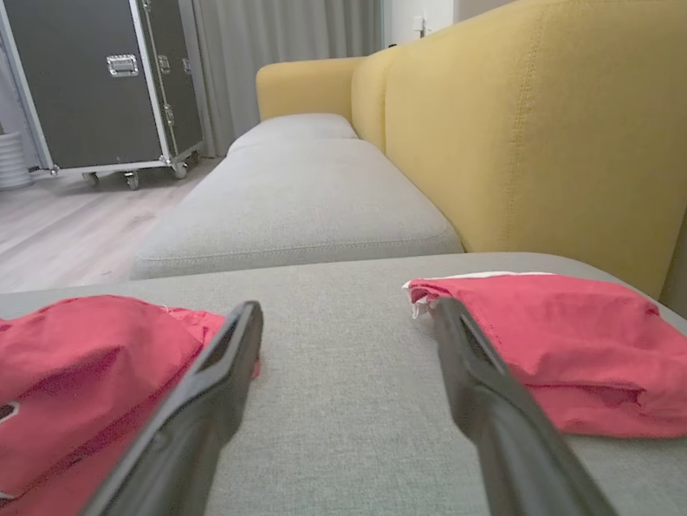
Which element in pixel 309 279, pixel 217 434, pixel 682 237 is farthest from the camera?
pixel 682 237

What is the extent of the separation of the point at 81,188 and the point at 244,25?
1.74m

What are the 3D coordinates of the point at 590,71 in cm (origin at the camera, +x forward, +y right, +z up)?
(56.3, 32.2, 24.3)

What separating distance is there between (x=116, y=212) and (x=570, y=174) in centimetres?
218.7

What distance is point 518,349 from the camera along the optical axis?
0.25m

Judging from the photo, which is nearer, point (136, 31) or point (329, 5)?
point (136, 31)

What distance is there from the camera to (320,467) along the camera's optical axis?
233mm

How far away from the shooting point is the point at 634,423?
0.784 feet

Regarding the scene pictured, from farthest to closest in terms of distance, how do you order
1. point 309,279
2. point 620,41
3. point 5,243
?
point 5,243 > point 620,41 > point 309,279

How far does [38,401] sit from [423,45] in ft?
3.90

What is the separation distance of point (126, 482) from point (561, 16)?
2.250 feet

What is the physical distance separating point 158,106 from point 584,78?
2465 mm

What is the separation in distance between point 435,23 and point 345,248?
1.72m

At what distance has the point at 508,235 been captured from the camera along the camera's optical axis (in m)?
0.66

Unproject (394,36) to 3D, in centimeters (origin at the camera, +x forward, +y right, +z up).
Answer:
(293.7, 34.3, 148.6)

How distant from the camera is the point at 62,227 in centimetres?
202.5

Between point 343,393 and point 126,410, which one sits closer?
point 126,410

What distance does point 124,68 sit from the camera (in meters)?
2.40

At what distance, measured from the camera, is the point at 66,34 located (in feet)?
7.58

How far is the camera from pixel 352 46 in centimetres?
348.6

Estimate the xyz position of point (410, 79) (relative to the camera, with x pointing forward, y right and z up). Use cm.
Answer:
(119.0, 18.2, 48.7)

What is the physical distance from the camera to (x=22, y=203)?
2533 mm

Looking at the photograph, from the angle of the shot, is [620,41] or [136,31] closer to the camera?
[620,41]
